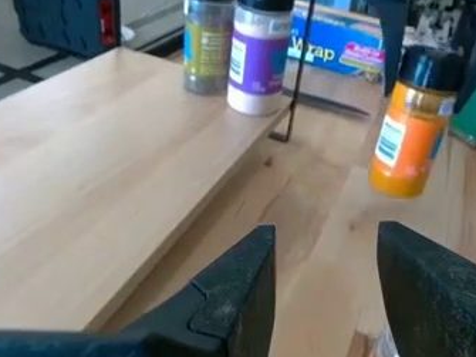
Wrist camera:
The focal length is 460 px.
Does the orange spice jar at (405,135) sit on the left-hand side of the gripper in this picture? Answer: nope
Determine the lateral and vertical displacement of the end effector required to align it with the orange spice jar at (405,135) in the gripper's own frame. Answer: 8.0 cm right; 4.0 cm down
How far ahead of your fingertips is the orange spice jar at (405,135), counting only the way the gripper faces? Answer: 22.5 cm
